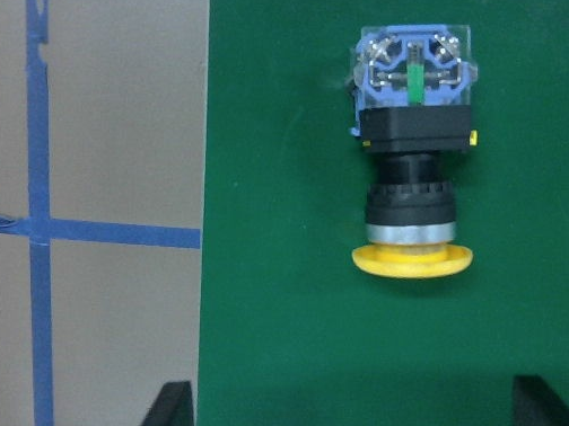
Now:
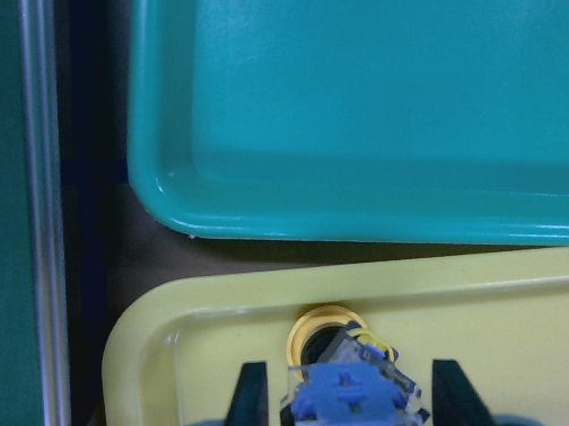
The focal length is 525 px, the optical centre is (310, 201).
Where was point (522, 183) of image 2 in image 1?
out of view
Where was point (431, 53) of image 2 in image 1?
out of view
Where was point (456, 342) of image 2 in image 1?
out of view
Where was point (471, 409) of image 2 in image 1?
on the gripper
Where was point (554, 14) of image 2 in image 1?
out of view
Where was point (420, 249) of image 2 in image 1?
out of view
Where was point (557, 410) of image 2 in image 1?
out of view
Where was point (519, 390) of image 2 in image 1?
out of view
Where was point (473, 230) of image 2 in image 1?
out of view
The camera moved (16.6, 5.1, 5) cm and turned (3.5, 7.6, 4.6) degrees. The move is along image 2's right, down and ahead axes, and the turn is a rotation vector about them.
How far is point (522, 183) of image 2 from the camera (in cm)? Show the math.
Same point in image 1: out of view, so can't triangulate
Depth by eye ≈ 24.5 cm
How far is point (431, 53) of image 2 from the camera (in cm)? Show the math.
Same point in image 1: out of view, so can't triangulate
Depth by eye ≈ 23.4 cm
